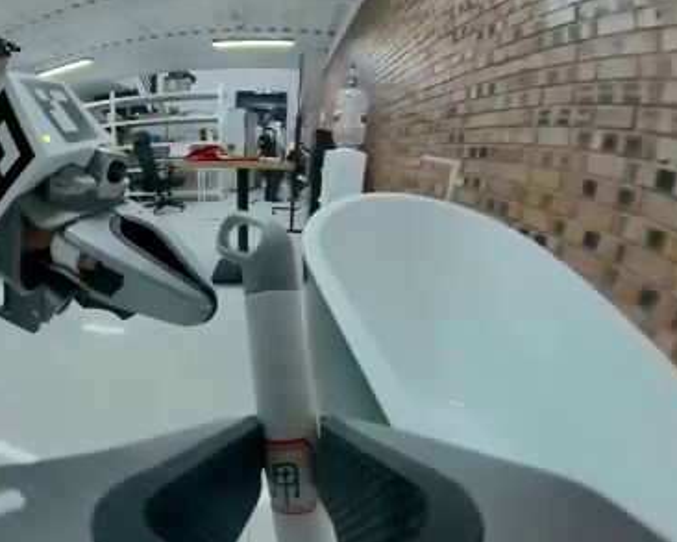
### By how much does the camera's distance to the spot at pixel [145, 182] exceed its distance to the spot at pixel [474, 372]? Round it. Reply in plain English.
Around 245 cm deeper.

### By how much does the camera's distance to the spot at pixel [396, 74] exceed its distance to the spot at pixel [154, 307]? Round it. Reply in plain English.
Around 152 cm deeper.

### By how much does the camera's distance to the spot at pixel [226, 49] exceed its distance to the spot at pixel [394, 224]? Round it. Reply in plain English.
Around 286 cm deeper.

### Let me know the depth of the spot at pixel [263, 36]. Round it. Reply in plain English.
The camera is 359 cm from the spot at pixel [263, 36].

### Estimate the true distance between the spot at pixel [394, 224] and the spot at pixel [474, 372]. Round it. Reply in plain English.
About 47 cm, straight-line.

### How far does the spot at pixel [145, 182] sit from the spot at pixel [226, 49]? Round it. Reply in plain English.
256 cm or so.

